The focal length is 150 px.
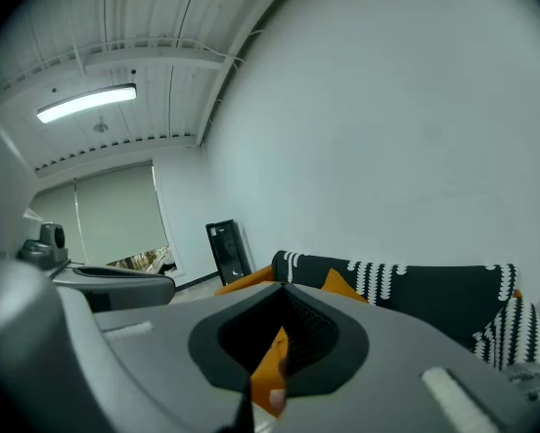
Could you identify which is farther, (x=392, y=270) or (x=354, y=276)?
(x=354, y=276)

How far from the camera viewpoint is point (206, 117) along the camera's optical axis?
1.938m

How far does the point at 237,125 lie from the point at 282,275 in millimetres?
1600

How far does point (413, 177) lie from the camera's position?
421 mm

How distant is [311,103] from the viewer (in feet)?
2.334

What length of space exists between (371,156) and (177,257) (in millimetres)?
3083

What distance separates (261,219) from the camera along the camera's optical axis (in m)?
1.512

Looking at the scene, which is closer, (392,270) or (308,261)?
(392,270)

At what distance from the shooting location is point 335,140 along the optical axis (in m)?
0.670

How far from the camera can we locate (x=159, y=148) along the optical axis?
2374 millimetres

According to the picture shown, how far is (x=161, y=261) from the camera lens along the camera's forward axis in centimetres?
242.3

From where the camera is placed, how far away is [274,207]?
1.268m

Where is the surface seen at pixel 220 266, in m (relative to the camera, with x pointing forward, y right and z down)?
(1.949, -0.683, 0.689)

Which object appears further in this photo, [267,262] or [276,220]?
[267,262]

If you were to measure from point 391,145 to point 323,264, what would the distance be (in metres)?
0.750

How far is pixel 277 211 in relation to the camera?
1.250 m

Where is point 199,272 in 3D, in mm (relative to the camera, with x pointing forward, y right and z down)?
(2649, -1375, 1077)

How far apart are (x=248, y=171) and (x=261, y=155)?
30.4cm

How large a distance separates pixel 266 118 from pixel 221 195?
1.632 m

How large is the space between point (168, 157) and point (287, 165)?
2.637 metres

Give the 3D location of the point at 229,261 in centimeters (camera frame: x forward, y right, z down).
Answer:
(197.8, -56.3, 61.0)

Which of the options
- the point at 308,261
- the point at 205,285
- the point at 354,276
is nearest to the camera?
the point at 354,276

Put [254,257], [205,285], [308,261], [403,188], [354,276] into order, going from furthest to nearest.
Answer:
[205,285]
[254,257]
[308,261]
[354,276]
[403,188]
